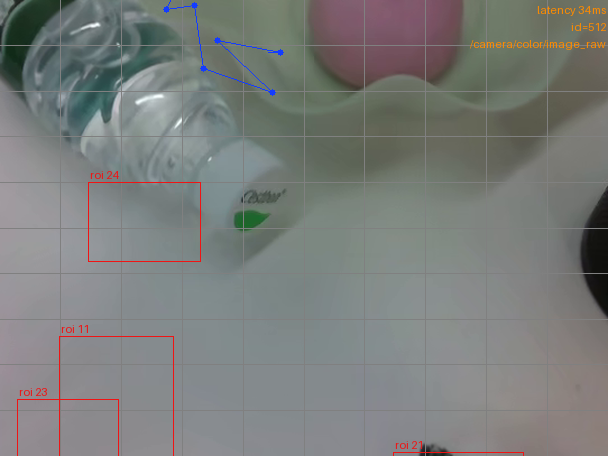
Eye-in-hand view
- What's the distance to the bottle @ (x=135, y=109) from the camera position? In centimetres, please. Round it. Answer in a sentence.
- The bottle @ (x=135, y=109) is at a depth of 24 cm.
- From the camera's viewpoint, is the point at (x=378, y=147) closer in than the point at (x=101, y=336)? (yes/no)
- no
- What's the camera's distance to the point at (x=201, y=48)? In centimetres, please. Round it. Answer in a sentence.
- The point at (x=201, y=48) sits 32 cm from the camera.
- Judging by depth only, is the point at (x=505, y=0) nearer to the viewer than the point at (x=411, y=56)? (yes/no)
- no
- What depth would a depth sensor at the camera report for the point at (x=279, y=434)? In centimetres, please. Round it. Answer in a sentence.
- Looking through the camera, the point at (x=279, y=434) is about 22 cm away.
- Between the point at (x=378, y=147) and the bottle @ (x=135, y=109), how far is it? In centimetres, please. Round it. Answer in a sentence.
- Going straight from the bottle @ (x=135, y=109) to the point at (x=378, y=147) covers 10 cm.
